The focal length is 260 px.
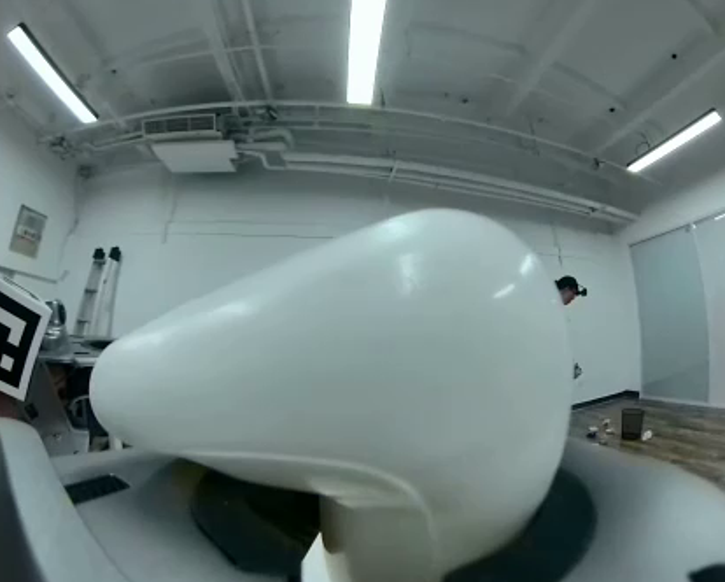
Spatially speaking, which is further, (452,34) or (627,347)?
(627,347)

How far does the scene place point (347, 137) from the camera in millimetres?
2732

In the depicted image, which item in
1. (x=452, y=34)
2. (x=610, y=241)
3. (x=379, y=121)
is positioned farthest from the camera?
(x=610, y=241)

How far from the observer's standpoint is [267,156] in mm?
2426

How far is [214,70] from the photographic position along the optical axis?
1933 millimetres

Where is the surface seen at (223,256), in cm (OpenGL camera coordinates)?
(-150.9, 35.2, -271.1)

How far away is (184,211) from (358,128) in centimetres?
218.3

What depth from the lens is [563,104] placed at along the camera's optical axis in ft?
6.98

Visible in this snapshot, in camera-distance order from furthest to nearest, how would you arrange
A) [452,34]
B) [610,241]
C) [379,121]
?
[610,241] > [379,121] > [452,34]

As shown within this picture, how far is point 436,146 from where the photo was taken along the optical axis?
2819 millimetres

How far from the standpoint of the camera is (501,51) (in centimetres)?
174.0

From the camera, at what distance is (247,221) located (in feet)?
9.12

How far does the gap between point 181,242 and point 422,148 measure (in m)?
2.99

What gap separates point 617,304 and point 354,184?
4141mm

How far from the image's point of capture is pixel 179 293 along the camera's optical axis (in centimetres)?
262.3

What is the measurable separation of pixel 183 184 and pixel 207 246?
3.019ft

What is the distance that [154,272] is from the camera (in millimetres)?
2632

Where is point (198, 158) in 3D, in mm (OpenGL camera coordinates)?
(-1728, 1330, -2358)

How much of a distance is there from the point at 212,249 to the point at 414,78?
9.296ft

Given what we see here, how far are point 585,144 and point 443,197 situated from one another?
2.26 metres

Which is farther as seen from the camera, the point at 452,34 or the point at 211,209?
the point at 211,209

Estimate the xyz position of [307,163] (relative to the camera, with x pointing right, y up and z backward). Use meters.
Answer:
(-0.569, 1.249, -2.447)
